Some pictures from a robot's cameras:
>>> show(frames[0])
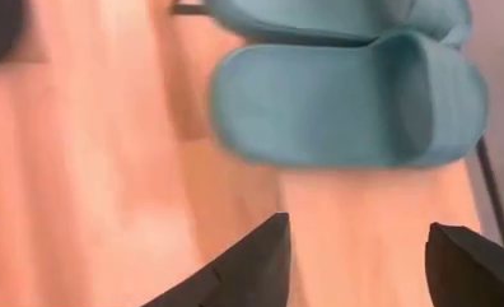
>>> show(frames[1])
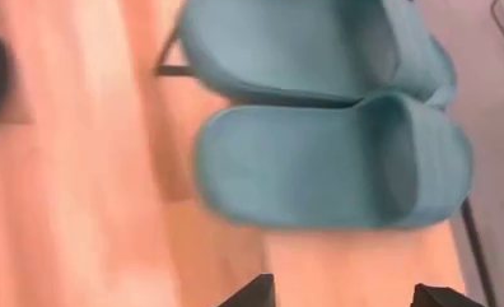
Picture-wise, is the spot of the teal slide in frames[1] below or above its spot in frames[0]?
below

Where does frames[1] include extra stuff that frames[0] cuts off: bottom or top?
top

